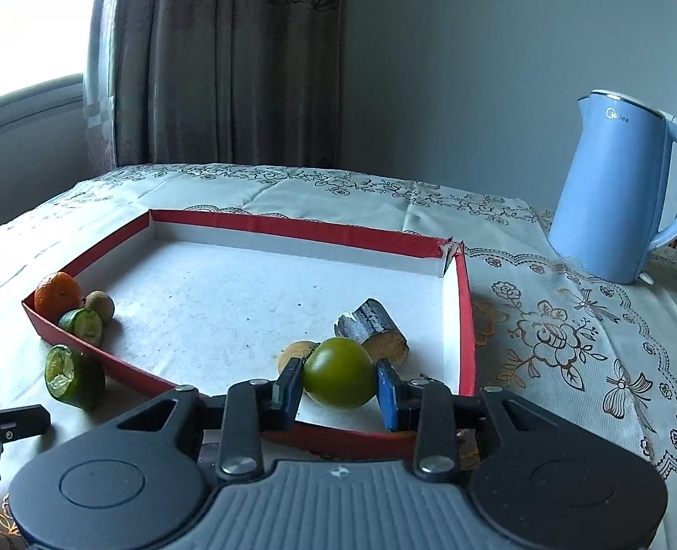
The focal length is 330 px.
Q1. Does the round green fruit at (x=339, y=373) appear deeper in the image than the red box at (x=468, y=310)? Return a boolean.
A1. false

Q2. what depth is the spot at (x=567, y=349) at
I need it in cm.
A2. 21.6 cm

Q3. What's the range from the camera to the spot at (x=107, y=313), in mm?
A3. 206 mm

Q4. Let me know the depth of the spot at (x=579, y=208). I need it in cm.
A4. 33.7 cm

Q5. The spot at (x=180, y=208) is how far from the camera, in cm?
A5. 42.2 cm

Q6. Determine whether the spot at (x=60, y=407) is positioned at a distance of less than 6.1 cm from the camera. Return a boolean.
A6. false

